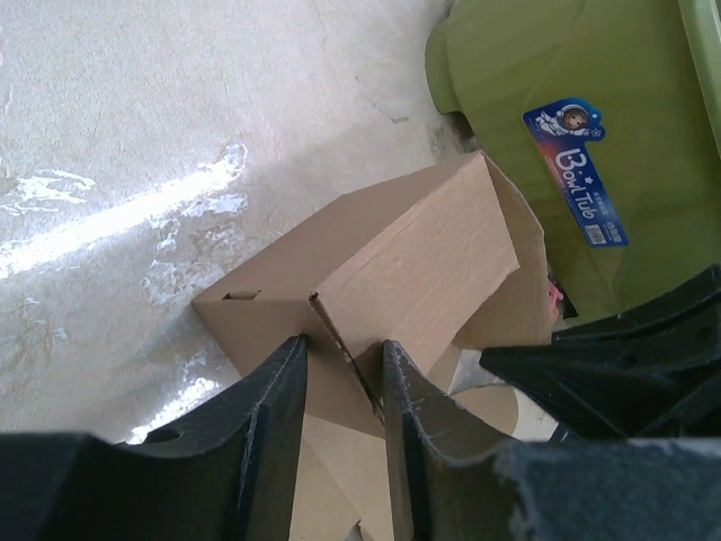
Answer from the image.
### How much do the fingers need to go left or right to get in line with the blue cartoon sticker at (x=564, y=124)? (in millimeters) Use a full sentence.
Lining my fingers up with the blue cartoon sticker at (x=564, y=124) takes a sideways move of 130 millimeters to the right.

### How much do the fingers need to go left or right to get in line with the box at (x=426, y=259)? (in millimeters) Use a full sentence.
Lining my fingers up with the box at (x=426, y=259) takes a sideways move of 30 millimeters to the right.

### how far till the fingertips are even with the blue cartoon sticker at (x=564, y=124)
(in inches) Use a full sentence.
Depth-wise, along the approach, the blue cartoon sticker at (x=564, y=124) lies in front of the fingers by 6.5 inches.

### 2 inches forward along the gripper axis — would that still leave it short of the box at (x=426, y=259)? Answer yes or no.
No

